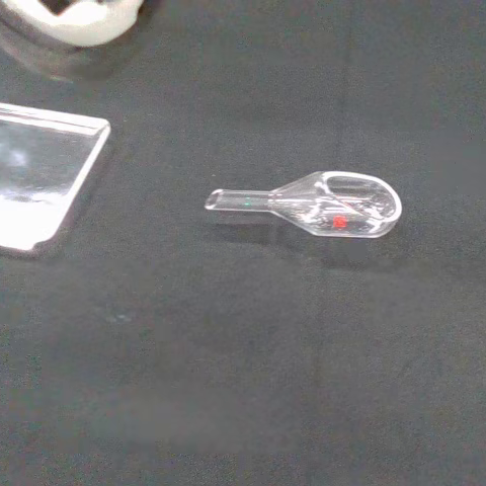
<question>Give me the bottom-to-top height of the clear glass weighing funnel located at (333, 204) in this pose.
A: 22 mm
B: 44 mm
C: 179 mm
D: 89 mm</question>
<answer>A</answer>
